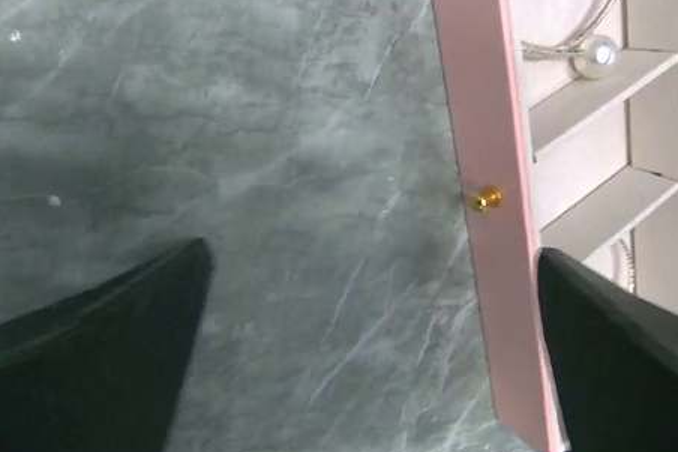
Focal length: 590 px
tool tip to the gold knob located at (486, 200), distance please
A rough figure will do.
Around 6 cm
